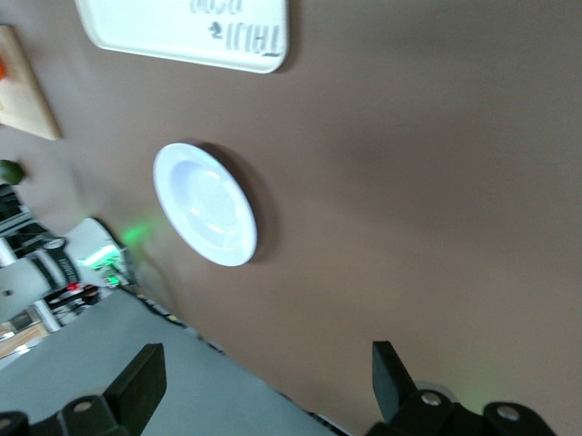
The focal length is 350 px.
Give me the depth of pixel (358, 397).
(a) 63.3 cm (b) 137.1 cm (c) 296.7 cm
a

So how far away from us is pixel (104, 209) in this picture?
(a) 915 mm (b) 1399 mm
a

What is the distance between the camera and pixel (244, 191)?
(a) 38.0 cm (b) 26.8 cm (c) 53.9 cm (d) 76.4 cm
c

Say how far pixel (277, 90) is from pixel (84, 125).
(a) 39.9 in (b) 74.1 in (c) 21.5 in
c

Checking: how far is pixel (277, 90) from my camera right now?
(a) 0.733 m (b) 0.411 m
b

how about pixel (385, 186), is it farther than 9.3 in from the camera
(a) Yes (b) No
a

